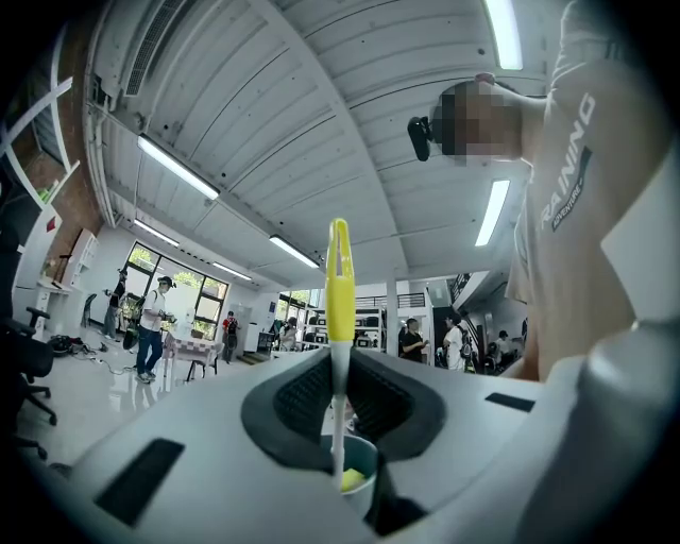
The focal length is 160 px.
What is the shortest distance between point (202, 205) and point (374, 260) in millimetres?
3637

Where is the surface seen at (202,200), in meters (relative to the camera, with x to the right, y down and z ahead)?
(-2.304, -1.180, 2.105)

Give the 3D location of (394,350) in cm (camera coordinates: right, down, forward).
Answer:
(122.8, 176.3, 319.2)

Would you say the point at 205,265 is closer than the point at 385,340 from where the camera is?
No

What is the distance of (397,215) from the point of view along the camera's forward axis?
2.288 metres

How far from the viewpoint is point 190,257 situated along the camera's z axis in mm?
4059

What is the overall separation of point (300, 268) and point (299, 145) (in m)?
3.100

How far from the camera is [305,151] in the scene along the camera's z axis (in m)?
1.520

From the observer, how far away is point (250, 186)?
1950 millimetres

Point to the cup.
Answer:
(361,468)

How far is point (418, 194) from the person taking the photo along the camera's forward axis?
1.902m

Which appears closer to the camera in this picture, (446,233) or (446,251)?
(446,233)

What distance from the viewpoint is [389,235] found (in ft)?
8.934

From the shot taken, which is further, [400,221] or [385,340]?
[385,340]

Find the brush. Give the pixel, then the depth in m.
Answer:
(338, 309), 0.100 m

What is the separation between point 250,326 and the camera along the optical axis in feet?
16.395

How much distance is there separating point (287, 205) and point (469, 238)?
329.0 centimetres

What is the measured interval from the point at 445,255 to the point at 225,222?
4.594 meters

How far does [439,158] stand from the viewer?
1.394 m
